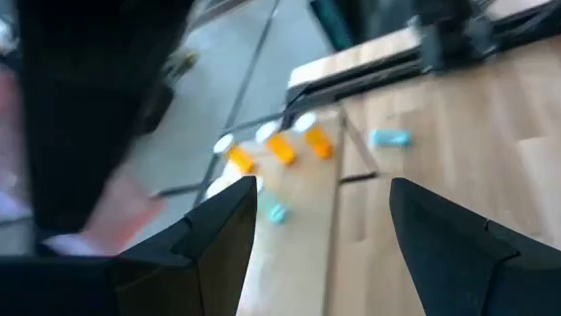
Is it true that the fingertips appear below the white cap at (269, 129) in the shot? Yes.
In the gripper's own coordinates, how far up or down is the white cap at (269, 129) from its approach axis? 78 mm down.
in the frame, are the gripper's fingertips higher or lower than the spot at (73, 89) Lower.
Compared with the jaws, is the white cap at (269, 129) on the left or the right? Left.
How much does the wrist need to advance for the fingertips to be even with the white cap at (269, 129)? Approximately 296 mm.
